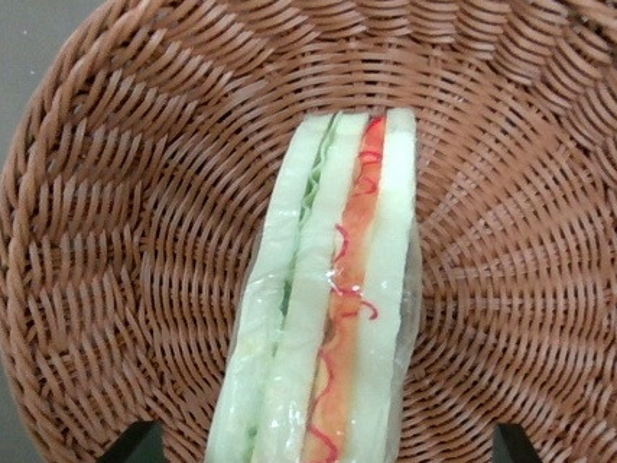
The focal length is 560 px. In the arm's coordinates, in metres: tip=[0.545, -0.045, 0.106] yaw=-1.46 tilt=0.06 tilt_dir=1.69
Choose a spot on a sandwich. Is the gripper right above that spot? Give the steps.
Sandwich: pixel (325, 332)
Spot straight below the gripper: (332, 431)
Gap right in the picture ≈ -0.003 m
Gap up in the picture ≈ 0.027 m
Picture right, in the arm's axes = (cos(yaw), sin(yaw)) = (cos(-1.46), sin(-1.46)) = (0.111, -0.994)
Picture up, in the arm's axes = (-sin(yaw), cos(yaw)) = (0.994, 0.111)
Move = gap right * picture right + gap up * picture up = -0.003 * (0.111, -0.994) + 0.027 * (0.994, 0.111) = (0.027, 0.006) m
Target = tip + move = (0.545, -0.045) + (0.027, 0.006) = (0.572, -0.039) m
Length of the move = sqrt(0.027^2 + 0.006^2) = 0.028 m
Lined up (within 0.02 m)? 0.028 >= 0.02, so no
